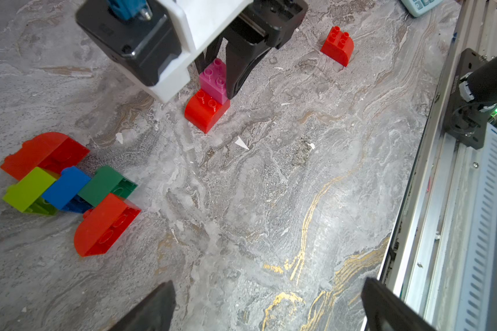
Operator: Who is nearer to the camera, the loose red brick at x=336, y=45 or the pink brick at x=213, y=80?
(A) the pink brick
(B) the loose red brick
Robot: (A) the pink brick
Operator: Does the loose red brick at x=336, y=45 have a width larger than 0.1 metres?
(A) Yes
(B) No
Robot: (B) No
